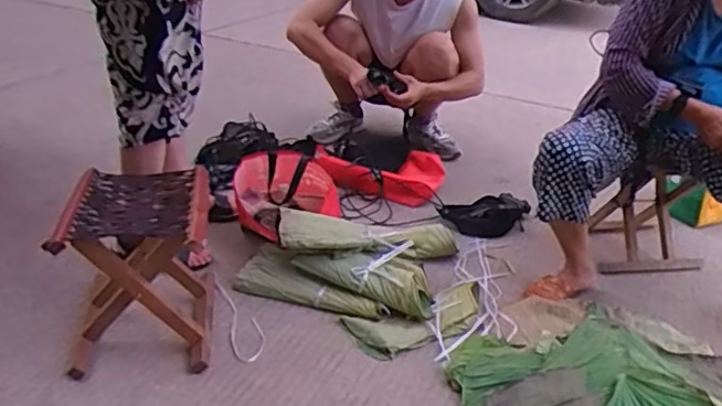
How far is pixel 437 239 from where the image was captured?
1.736m

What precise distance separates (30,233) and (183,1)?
0.837 metres

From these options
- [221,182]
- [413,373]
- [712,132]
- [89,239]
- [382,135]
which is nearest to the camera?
[89,239]

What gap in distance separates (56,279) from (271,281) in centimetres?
50.7

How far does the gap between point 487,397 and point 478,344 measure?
0.171m

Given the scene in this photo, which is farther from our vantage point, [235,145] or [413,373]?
[235,145]

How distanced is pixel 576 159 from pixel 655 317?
49.7cm

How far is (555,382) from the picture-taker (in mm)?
1215

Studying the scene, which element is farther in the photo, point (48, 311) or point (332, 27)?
point (332, 27)

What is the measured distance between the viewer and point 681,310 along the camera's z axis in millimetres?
1637

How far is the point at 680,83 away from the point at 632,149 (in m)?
0.195

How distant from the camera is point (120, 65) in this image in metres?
1.299

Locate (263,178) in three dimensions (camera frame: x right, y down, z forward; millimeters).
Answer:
(-275, -70, 1781)

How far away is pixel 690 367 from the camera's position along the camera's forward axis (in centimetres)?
135.8

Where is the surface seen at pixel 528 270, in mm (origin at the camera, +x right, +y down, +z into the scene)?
(475, 193, 1798)

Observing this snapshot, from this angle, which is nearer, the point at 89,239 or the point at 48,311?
the point at 89,239

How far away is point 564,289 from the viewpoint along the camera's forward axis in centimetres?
160.9

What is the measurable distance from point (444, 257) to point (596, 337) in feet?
1.796

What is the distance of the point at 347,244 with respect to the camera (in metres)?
1.560

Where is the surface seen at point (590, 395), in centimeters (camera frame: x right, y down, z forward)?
(42.5, 35.7, 117.5)

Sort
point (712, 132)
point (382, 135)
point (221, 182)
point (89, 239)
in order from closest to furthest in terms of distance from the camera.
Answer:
point (89, 239) < point (712, 132) < point (221, 182) < point (382, 135)

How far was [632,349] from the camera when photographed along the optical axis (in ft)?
4.210

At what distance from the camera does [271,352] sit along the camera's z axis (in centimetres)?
138.7
